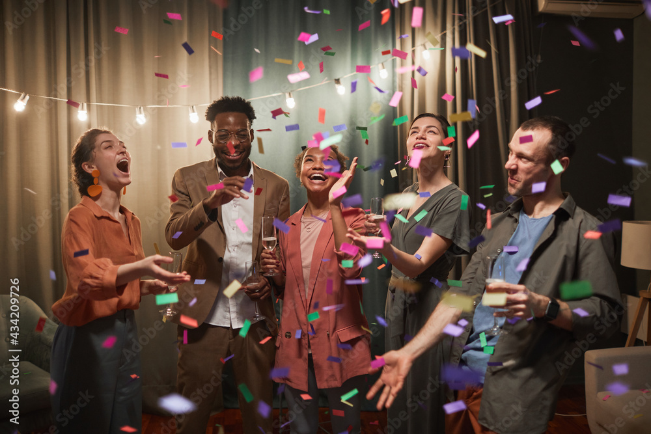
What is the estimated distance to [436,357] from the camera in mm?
2082

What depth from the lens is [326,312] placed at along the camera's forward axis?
2148 mm

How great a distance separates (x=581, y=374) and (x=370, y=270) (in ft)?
6.75

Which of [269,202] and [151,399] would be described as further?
[151,399]

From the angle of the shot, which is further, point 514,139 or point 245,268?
point 245,268

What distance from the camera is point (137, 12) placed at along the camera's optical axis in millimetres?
3633

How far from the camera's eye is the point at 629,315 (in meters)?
3.66

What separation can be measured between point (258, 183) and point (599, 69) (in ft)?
10.5

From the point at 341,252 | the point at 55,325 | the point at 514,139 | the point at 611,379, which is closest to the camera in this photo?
the point at 514,139

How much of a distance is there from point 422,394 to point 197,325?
1102 millimetres

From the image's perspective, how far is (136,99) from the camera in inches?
143

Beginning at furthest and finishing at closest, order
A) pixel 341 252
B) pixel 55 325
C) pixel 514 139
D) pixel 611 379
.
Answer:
1. pixel 55 325
2. pixel 611 379
3. pixel 341 252
4. pixel 514 139

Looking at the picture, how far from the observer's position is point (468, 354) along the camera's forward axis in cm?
171

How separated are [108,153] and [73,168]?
179 mm

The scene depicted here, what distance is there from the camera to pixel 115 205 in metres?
2.16

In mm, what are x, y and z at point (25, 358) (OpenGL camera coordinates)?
(-2012, -946, -3066)

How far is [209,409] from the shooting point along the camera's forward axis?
89.0 inches

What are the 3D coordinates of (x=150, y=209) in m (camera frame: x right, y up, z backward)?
(-1.39, 0.06, -3.65)

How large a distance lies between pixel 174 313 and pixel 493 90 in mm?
2916

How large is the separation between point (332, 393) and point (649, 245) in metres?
2.37

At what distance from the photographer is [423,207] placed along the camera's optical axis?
7.12 feet

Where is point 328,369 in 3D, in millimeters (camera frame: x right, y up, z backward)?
(13, -697, -2096)
